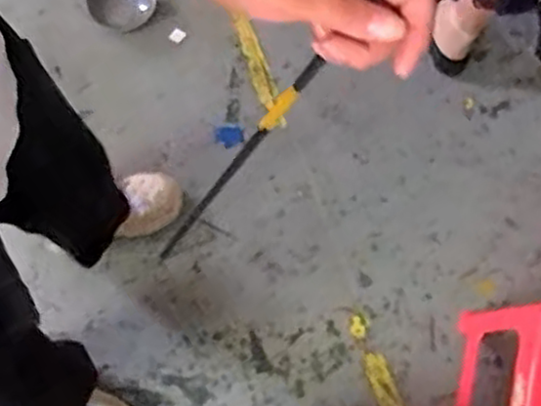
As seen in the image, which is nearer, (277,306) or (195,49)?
(277,306)

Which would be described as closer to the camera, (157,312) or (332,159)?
(157,312)

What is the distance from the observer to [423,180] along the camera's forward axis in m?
1.42

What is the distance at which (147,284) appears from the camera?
130.7 cm

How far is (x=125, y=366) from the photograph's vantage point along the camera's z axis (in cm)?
123.7

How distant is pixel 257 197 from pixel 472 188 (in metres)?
0.41

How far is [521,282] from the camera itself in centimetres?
137.3

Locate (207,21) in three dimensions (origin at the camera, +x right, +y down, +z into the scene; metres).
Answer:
(-0.130, -0.374, 1.468)

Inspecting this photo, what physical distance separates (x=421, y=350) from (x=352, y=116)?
17.98 inches

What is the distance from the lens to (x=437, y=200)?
1.41 metres

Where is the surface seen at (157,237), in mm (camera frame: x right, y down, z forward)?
(-209, 63, 1329)

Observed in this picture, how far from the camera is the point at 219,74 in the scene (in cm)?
145.1

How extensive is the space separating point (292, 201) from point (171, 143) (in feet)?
0.85

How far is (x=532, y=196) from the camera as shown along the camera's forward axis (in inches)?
56.78

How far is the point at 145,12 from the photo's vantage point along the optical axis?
1.46 m

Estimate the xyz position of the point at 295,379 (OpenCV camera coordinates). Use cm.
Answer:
(4.0, 29.9, 127.2)

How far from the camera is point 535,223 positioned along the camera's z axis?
1.43m

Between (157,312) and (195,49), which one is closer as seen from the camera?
(157,312)

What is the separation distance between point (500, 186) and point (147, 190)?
675 mm

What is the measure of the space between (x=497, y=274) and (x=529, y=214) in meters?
0.15

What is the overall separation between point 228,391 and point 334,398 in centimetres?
18.5
